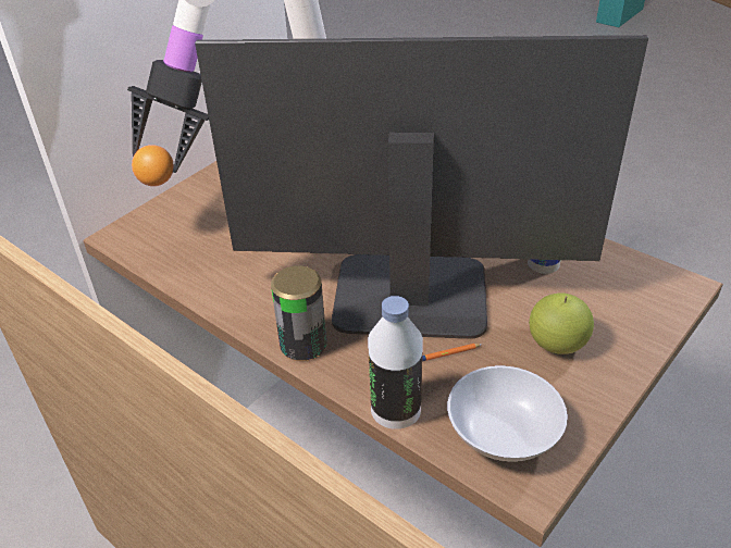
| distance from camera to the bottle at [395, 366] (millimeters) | 876 |
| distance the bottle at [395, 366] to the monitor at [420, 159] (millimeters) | 259 |
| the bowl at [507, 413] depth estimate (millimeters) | 959 |
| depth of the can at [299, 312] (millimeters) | 977 |
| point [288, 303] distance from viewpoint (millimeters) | 968 |
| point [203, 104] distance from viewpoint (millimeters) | 1363 |
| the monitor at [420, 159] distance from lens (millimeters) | 944 |
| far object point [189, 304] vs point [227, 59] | point [189, 304] |
